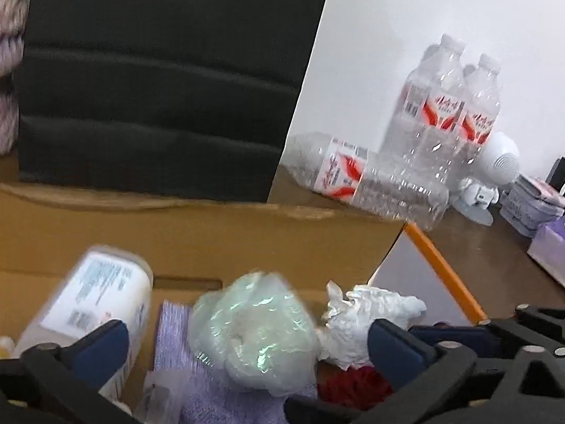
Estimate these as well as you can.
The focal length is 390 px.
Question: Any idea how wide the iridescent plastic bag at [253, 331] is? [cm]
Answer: 6.0

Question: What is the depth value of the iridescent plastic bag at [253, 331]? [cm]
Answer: 18.9

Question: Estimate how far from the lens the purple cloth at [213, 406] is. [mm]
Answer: 177

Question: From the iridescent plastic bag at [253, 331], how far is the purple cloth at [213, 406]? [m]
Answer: 0.043

